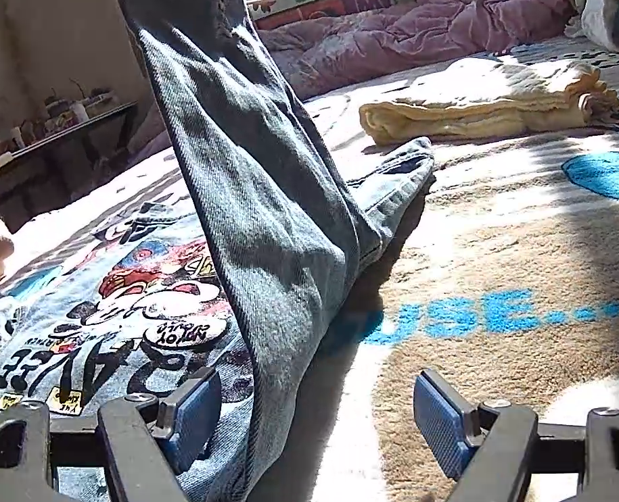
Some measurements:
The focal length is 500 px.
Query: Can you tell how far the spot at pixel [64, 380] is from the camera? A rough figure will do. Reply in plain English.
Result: Looks like 10 inches.
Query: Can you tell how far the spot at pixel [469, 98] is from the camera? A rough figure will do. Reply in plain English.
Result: Looks like 19 inches.
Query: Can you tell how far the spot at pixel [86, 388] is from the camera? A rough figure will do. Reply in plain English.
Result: Looks like 10 inches.
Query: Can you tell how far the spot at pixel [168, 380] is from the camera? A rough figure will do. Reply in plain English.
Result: Looks like 9 inches.
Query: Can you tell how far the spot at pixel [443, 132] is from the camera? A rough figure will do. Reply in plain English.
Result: Looks like 20 inches.
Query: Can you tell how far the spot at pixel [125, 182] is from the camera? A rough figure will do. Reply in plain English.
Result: Looks like 44 inches.
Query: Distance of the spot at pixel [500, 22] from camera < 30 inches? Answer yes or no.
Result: No.
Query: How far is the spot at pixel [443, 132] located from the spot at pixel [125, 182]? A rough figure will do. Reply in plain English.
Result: Around 33 inches.
